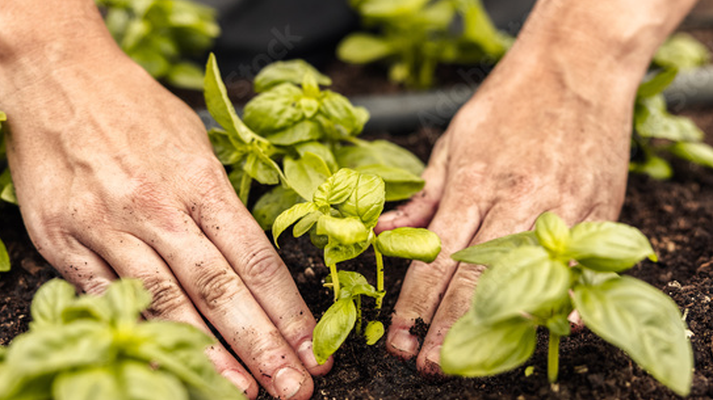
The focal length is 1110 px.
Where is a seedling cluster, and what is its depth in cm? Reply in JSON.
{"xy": [560, 293], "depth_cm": 43.8}
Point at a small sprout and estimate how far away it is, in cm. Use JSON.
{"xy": [99, 391], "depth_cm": 40.7}
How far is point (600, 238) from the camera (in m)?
0.453
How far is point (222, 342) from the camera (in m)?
0.545
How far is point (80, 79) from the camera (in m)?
0.573
